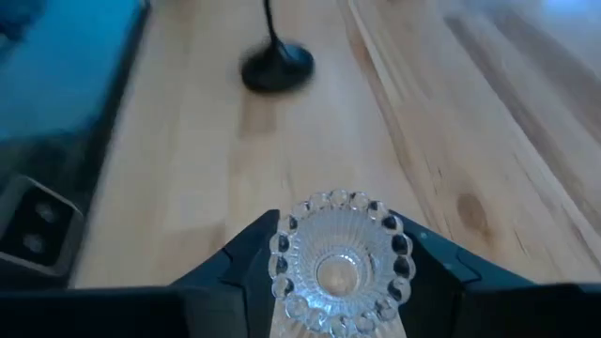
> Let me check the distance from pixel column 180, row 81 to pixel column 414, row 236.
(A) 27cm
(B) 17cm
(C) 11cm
A
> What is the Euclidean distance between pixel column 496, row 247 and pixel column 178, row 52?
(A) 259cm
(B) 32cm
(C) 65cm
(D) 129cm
B
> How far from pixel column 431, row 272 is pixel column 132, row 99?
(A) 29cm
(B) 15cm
A
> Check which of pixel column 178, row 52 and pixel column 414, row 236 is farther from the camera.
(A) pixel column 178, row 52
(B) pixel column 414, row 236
A
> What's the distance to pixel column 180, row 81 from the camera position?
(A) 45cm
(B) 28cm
B
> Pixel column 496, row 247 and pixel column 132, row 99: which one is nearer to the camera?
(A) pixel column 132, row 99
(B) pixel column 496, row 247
B
